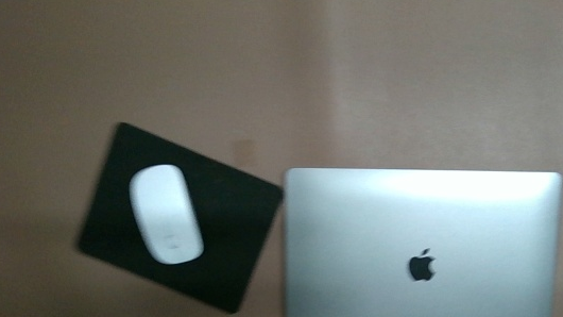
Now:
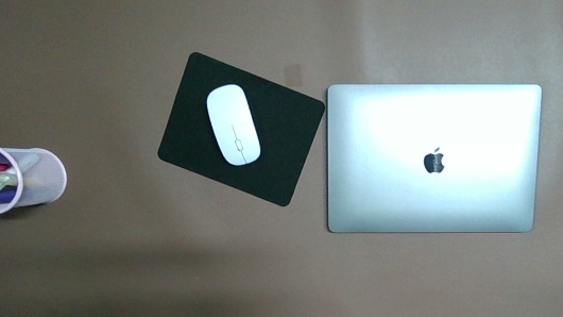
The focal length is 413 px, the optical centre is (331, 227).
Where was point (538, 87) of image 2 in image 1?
[556, 176]
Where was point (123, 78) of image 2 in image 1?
[32, 152]
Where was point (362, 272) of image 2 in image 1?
out of view
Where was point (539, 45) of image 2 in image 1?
[558, 121]
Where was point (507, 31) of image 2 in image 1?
[517, 103]
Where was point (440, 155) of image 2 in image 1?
[429, 259]
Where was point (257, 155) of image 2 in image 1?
[197, 252]
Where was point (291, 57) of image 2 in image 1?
[241, 131]
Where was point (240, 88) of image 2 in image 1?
[177, 169]
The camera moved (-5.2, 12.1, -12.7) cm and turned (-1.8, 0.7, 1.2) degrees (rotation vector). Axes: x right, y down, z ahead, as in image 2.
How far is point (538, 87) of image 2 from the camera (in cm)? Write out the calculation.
Match in image 1: (556, 176)
Lens distortion: small
With the camera's turn undone = (556, 176) rotated by (1.8, -0.7, -1.2) degrees = (549, 159)
Shift in y = 159 − 87 = 72 px
Pixels from centre = 159 − 227 = -68 px
Depth = (focal length × move down − pixels from centre × move ahead) ÷ shift = (413 × 12.1 − (-68) × (-12.7)) ÷ 72 = (4997.3 − 863.6) ÷ 72 = 4133.7 ÷ 72 = 57.4 cm
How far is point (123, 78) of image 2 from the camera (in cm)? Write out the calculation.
Match in image 1: (32, 152)
Lens distortion: small
With the camera's turn undone = (32, 152) rotated by (1.8, -0.7, -1.2) degrees = (21, 144)
Shift in x = 21 − 123 = -102 px
Pixels from centre = 21 − 331 = -310 px
Depth = (focal length × move right − pixels from centre × move ahead) ÷ shift = (413 × (-5.2) − (-310) × (-12.7)) ÷ (-102) = (-2147.6 − 3937) ÷ (-102) = -6084.6 ÷ (-102) = 59.7 cm
